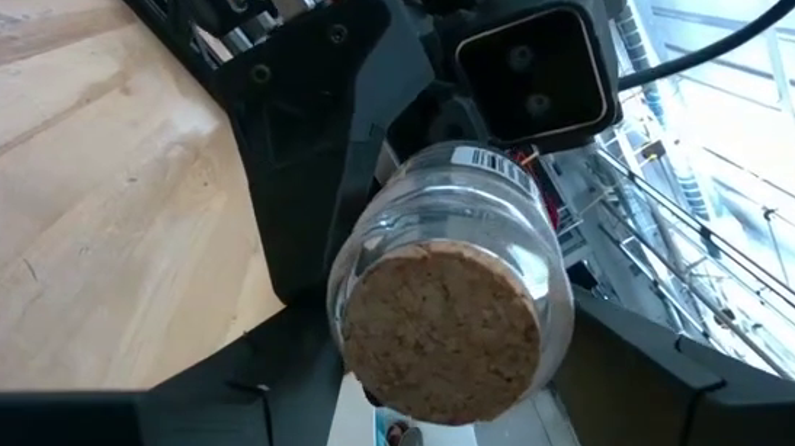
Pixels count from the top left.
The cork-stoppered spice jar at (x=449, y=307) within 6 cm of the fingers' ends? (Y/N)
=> Y
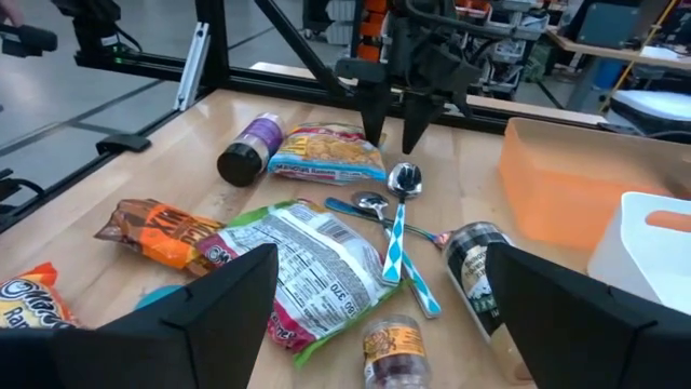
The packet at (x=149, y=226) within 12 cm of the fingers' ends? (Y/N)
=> N
